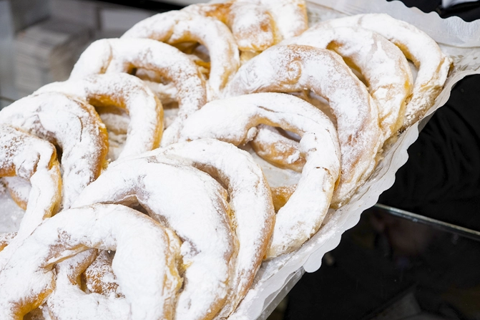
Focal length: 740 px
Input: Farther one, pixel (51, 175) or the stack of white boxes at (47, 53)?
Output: The stack of white boxes at (47, 53)
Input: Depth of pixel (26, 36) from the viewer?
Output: 149.2 cm
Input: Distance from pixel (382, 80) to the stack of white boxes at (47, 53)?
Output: 95.4 cm
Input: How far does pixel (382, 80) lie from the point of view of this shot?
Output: 60.9 cm
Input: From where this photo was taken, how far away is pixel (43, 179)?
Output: 54.8 cm
